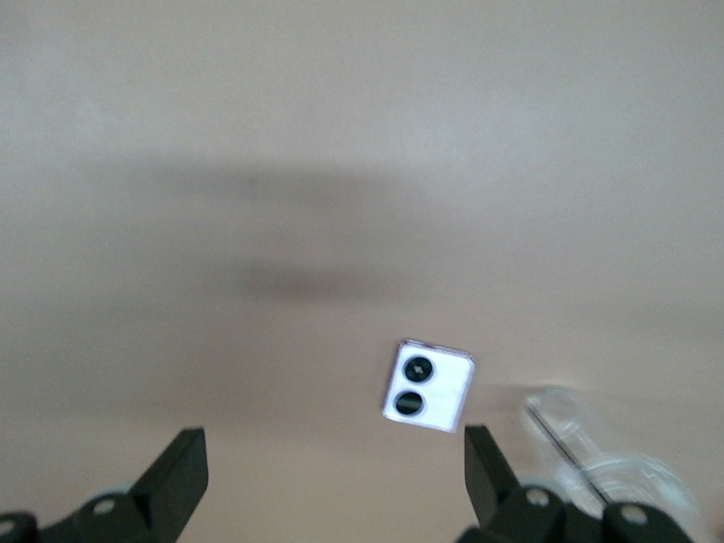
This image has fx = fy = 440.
How much distance separates the camera from the phone at (428, 386)?
A. 8.1 inches
B. 17.6 inches
B. 17.6 inches
How much distance separates the camera from pixel (368, 72)?
A. 15.1 inches
B. 8.4 inches
A. 15.1 inches
How much distance separates the camera from pixel (674, 343)?
A. 28.8 inches
B. 16.7 inches
B. 16.7 inches
